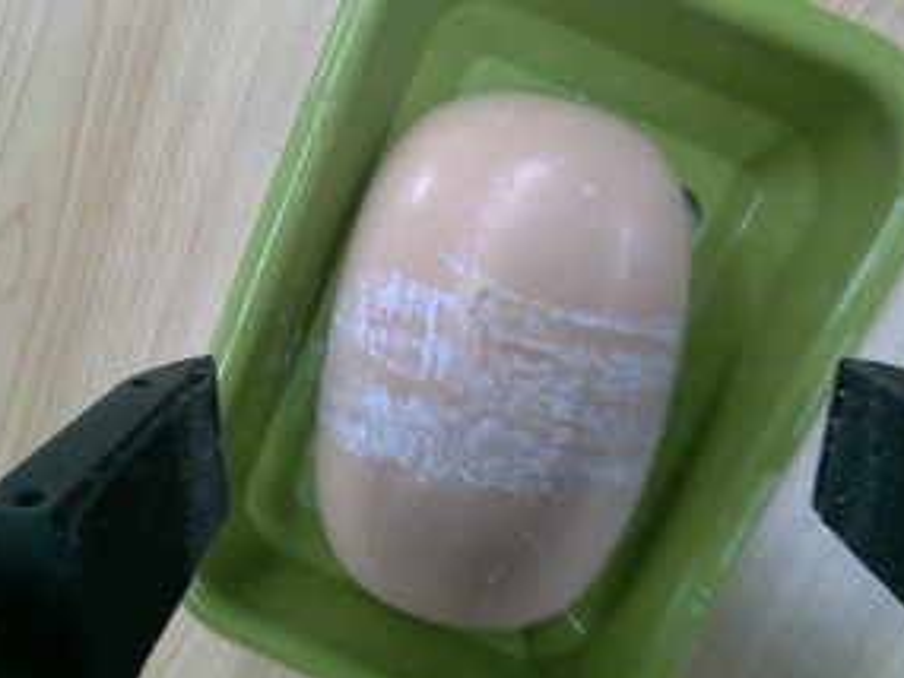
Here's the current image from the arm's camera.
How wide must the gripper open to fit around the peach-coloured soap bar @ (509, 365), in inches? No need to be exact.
2 in
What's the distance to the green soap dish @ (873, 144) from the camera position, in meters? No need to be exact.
0.10 m
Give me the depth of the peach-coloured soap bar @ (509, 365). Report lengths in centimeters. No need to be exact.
10 cm
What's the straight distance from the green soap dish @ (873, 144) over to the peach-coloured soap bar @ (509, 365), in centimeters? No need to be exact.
6 cm
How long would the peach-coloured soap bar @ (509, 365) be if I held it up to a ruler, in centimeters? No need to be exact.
9 cm
